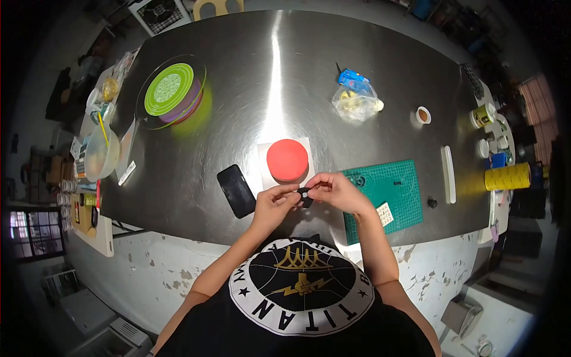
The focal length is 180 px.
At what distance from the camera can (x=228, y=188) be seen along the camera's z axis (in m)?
0.516

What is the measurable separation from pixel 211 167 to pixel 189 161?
8.8cm

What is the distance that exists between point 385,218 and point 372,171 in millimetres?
153

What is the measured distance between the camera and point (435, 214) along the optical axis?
500mm

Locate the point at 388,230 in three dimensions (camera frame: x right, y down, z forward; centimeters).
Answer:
(32.8, 15.3, 50.1)

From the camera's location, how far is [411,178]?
516 millimetres

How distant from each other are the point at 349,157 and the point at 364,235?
274 millimetres

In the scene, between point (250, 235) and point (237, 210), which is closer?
point (250, 235)

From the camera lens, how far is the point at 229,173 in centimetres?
52.5

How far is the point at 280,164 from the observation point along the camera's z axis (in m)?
0.471

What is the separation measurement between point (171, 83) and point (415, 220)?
0.953m

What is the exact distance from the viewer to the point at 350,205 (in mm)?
315

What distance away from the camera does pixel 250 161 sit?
0.531 meters

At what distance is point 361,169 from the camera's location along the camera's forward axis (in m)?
0.521

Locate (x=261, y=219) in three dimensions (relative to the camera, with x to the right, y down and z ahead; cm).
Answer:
(-4.4, 6.7, 33.0)

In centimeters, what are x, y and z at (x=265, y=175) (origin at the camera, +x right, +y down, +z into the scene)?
(-5.8, -2.0, 52.1)

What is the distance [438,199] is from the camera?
0.509 meters

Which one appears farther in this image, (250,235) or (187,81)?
(187,81)

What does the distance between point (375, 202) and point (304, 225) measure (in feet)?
0.765

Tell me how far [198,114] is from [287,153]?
36.0 cm
